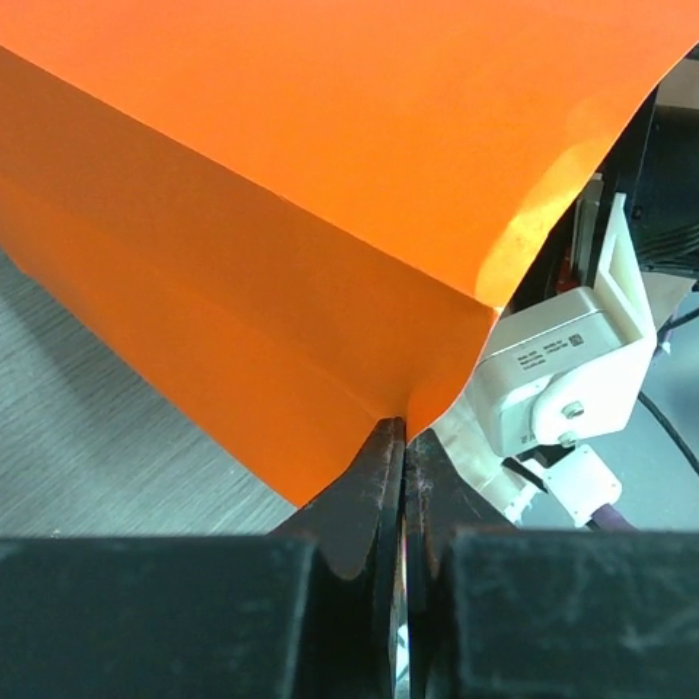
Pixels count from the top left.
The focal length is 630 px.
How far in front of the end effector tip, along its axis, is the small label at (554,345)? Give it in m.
0.027 meters
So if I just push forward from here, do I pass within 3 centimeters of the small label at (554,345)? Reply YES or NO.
NO
